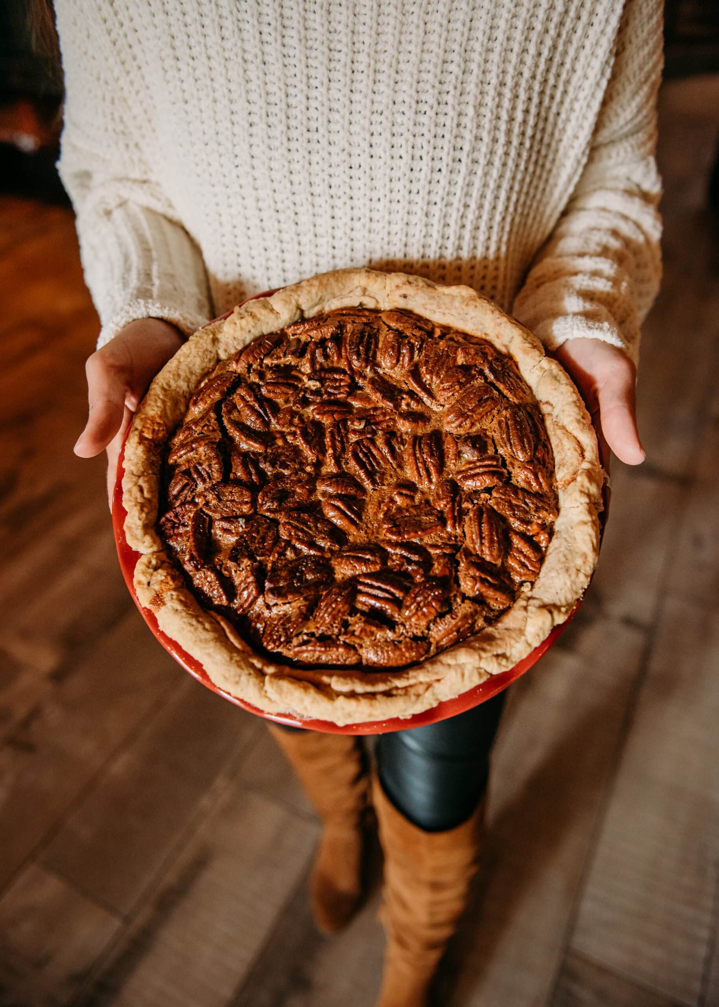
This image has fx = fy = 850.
From the golden pie crust at (x=365, y=680) to the sweater cuff at (x=150, y=312) it is 26.3 cm.
Between the sweater cuff at (x=150, y=312) and the golden pie crust, the one lying at greater depth is the sweater cuff.
The front-to-back separation from the point at (x=218, y=78) back to the point at (x=257, y=824) is 28.3 cm.
